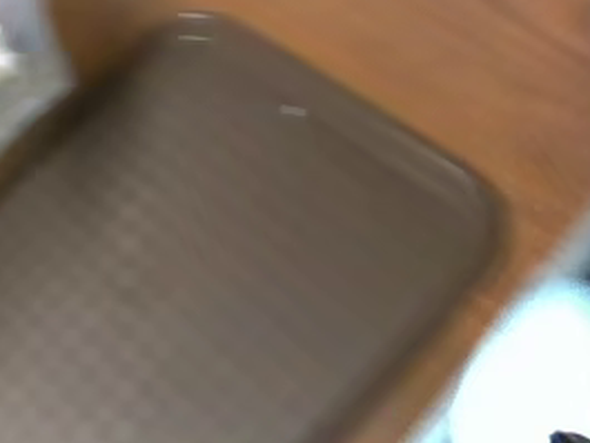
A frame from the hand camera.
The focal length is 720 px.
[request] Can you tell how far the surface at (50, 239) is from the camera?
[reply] 48.6 cm
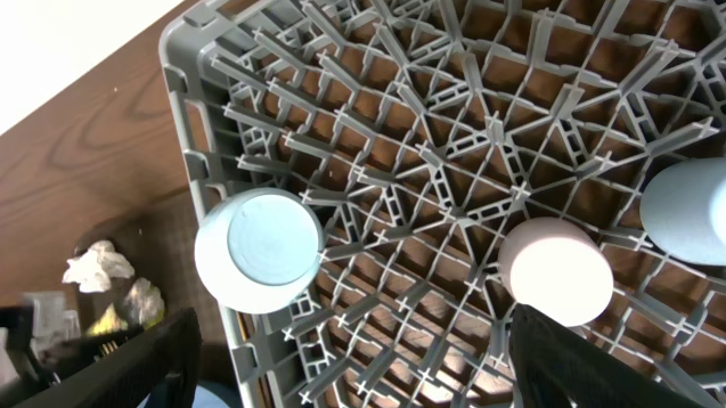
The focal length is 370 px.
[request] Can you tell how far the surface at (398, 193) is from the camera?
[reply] 36.2 cm
